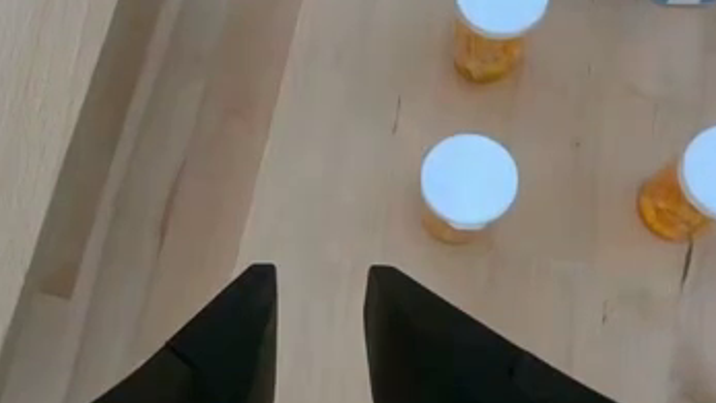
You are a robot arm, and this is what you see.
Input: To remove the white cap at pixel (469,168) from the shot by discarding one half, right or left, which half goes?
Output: right
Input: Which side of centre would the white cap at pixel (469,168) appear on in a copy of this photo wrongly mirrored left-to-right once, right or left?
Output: left
